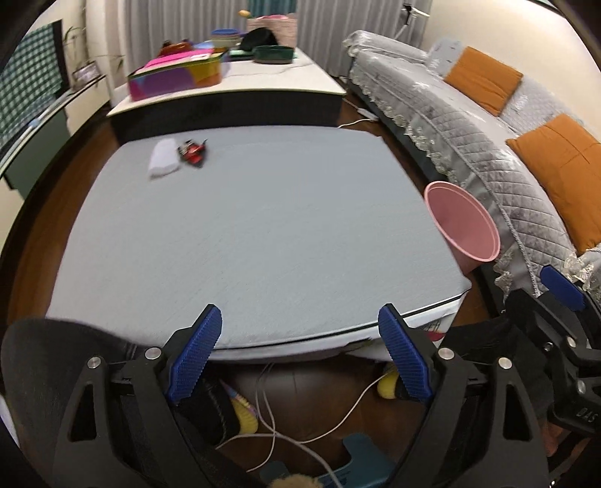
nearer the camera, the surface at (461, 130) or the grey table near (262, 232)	The grey table near (262, 232)
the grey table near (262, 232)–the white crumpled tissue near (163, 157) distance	25.9 centimetres
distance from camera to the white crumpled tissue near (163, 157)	35.9 centimetres
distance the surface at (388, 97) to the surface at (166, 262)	132.7 centimetres
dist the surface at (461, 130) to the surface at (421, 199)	53.4 centimetres
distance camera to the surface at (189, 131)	45.5 centimetres
